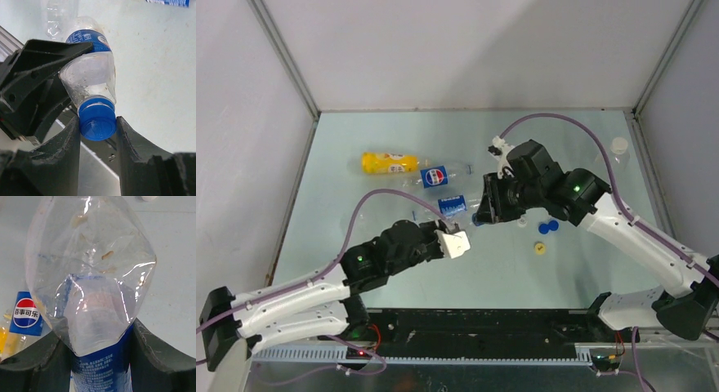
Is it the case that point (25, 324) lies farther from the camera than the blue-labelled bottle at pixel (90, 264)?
Yep
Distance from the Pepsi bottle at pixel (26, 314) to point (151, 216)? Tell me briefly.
Around 10.6 inches.
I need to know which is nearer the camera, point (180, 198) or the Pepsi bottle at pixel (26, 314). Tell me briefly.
Point (180, 198) is closest.
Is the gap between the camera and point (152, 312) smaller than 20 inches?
Yep
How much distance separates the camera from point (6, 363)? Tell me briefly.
Roughly 2.9 inches.
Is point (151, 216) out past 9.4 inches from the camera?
Yep
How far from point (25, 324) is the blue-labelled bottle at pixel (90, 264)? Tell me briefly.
Somewhere around 12.3 inches.
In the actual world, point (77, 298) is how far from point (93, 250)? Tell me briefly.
That's roughly 0.9 inches.
